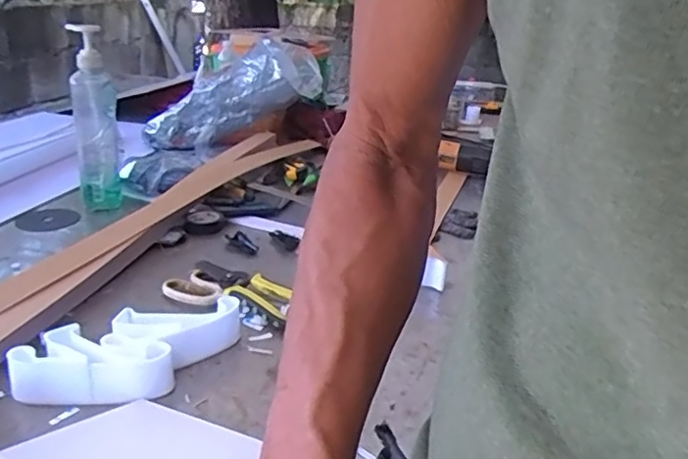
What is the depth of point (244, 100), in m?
1.244
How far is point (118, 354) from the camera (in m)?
0.553
